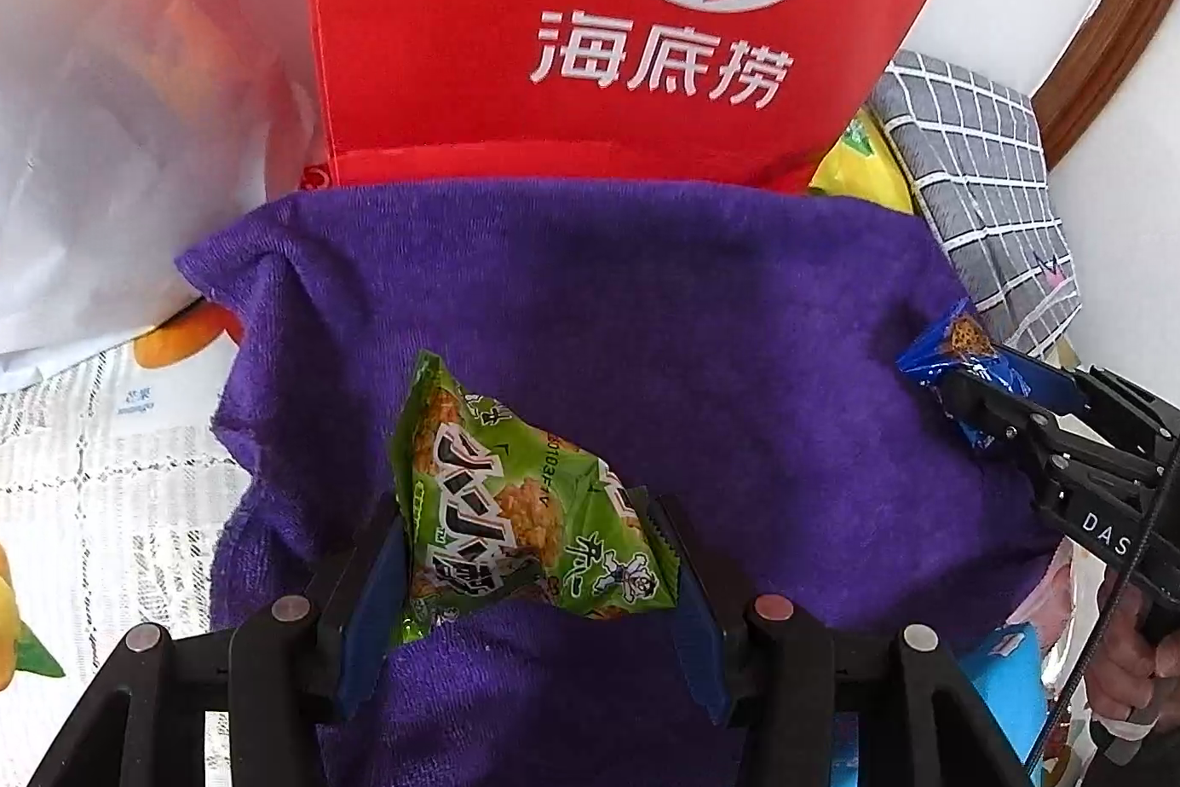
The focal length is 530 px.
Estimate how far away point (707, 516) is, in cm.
16.8
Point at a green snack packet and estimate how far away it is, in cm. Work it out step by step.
Pixel: (508, 510)
Edge pixels: (397, 497), (623, 486)
Apparent span = √((623 − 397)² + (497 − 486)²) = 226 px
Real span ≈ 4.4 cm
Depth = focal length × real span ÷ apparent span = 530 × 4.4 ÷ 226 = 10.3 cm
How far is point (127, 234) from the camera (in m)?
0.12
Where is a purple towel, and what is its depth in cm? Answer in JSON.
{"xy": [711, 337], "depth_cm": 20.3}
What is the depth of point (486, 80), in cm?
14.6
